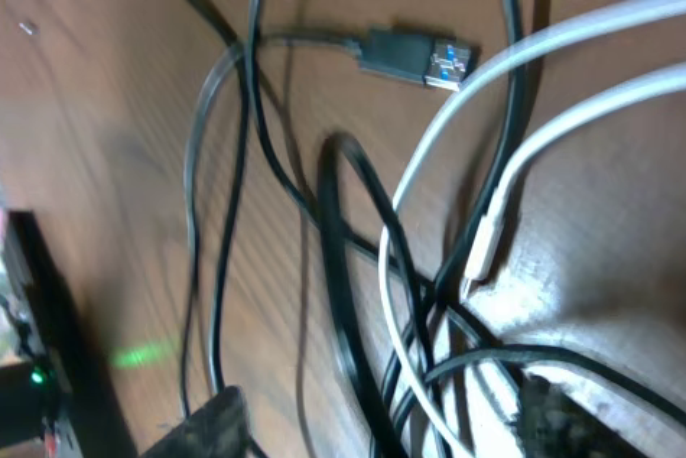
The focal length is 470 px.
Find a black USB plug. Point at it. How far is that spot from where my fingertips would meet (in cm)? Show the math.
Where the fingertips would meet: pixel (370, 430), depth ≈ 9.5 cm
Black USB plug: pixel (412, 57), depth ≈ 15.0 cm
Ahead = object depth − fingertip depth = 15.0 − 9.5 = 5.5 cm
Right of the fingertips ≈ 1.3 cm
Down from the fingertips ≈ -9.9 cm
Total distance = √(ahead² + right² + down²) = √(5.5² + 1.3² + (-9.9)²) = 11.4 cm
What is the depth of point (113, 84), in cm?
31.0
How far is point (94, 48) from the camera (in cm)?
32.6
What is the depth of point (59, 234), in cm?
40.9
